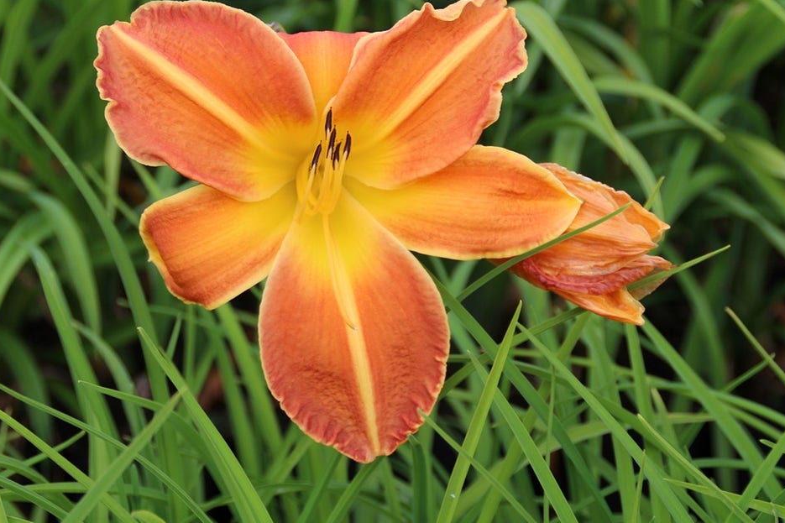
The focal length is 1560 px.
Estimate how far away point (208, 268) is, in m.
0.404
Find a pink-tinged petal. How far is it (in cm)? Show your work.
Pixel: (351, 332)
Edges: (337, 204), (374, 457)
Size in pixels = sqrt((374 - 337)^2 + (457 - 204)^2) = 256 px
Actual size: about 6.6 cm
Depth = focal length * actual size / size in pixels = 1560 * 6.6 / 256 = 40.2 cm
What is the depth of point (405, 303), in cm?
40.8
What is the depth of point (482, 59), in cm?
41.9
